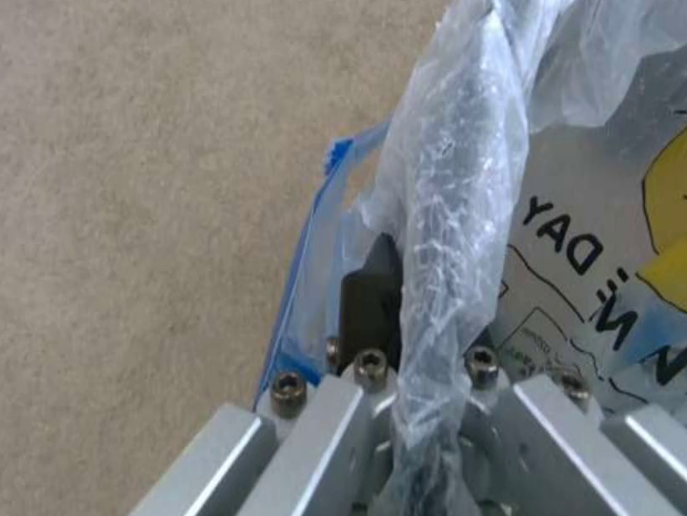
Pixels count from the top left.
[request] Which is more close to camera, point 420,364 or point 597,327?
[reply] Between point 597,327 and point 420,364, the nearer to the camera turns out to be point 420,364.
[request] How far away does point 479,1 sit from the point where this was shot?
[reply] The camera's distance to point 479,1 comes out to 0.098 meters.
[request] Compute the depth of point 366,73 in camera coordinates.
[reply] The camera sees point 366,73 at a depth of 0.522 meters.
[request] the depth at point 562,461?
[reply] In camera coordinates, point 562,461 has a depth of 0.073 meters.
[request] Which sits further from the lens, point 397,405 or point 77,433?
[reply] Comparing point 77,433 with point 397,405, the object at greater depth is point 77,433.
